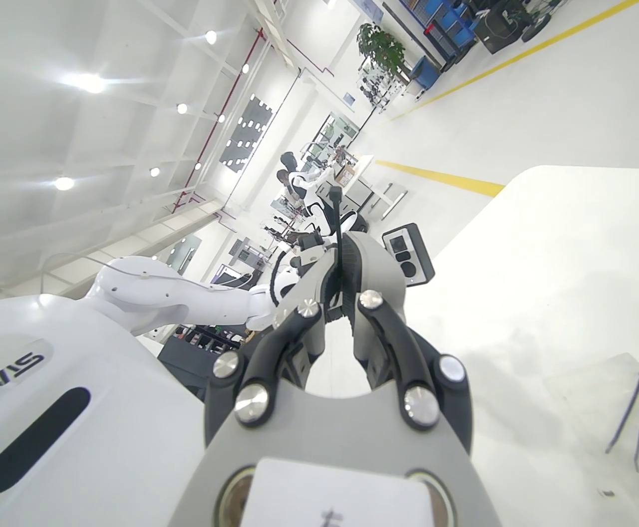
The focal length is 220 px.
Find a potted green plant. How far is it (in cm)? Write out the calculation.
Pixel: (378, 44)
Edges: (358, 32), (405, 64)
Size in the image = √((405 − 358)² + (64 − 32)²) = 57 px
Physical size ≈ 108.2 cm
Depth = focal length × physical size ÷ size in the image = 220 × 108.2 ÷ 57 = 417.6 cm
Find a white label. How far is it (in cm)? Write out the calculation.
Pixel: (289, 493)
Edges: (249, 492), (428, 492)
Size in the image = 428 − 249 = 179 px
Physical size ≈ 3.5 cm
Depth = focal length × physical size ÷ size in the image = 220 × 3.5 ÷ 179 = 4.3 cm
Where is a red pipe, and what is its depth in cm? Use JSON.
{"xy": [260, 33], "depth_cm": 581.7}
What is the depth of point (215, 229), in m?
6.505
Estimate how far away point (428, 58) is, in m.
4.288
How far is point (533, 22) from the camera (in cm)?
239.9
